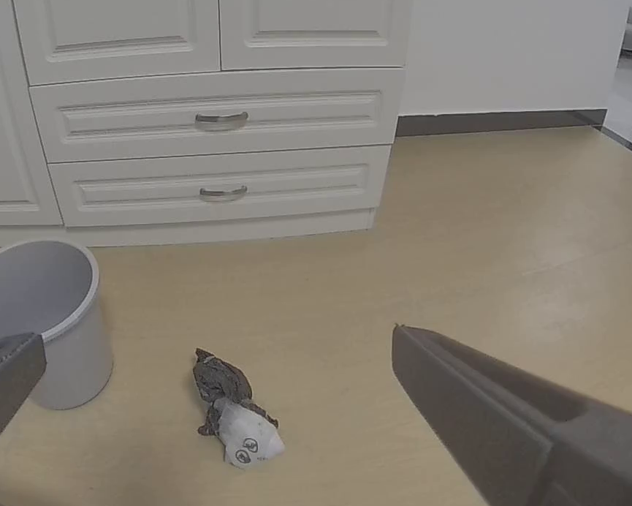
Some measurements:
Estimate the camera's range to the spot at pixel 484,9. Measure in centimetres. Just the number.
126.3
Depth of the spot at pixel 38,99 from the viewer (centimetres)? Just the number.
57.0
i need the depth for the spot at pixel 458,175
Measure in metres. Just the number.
1.343
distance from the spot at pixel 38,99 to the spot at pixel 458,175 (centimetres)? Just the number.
130.9
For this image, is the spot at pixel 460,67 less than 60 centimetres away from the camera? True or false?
false
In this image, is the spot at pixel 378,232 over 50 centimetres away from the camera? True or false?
true
